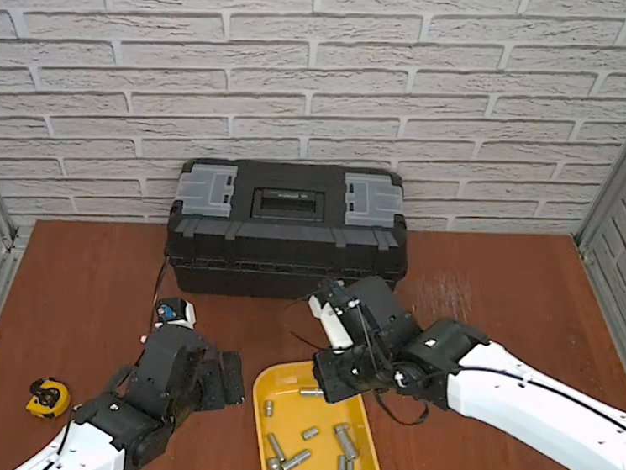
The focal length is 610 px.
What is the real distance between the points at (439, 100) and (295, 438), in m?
0.619
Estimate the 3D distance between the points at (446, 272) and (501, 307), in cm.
12.0
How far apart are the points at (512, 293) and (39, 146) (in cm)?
91.6
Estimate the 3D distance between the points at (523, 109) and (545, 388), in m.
0.694
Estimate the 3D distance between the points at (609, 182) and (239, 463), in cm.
86.3
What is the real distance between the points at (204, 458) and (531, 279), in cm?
70.4
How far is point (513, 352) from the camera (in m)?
1.060
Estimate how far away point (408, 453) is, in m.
0.941
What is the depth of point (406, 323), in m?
0.652
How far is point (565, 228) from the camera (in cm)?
126.8
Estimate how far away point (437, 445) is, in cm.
95.1
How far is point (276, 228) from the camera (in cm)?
99.8
